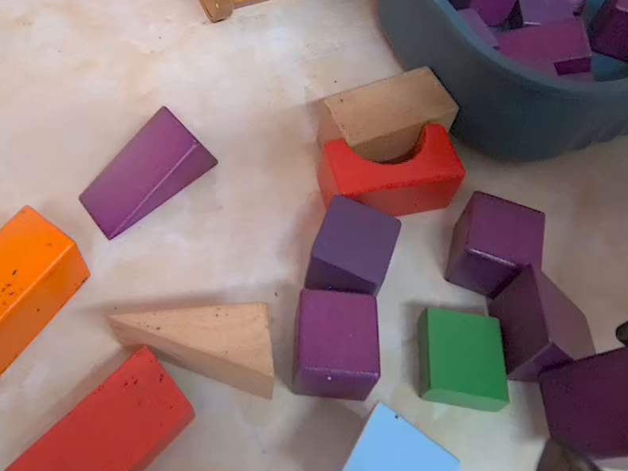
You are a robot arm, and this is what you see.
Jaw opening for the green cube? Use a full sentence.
The estimated width of the green cube is 0.031 meters.

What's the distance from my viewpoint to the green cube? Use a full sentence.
Seen from the camera, the green cube lies at a depth of 0.208 meters.

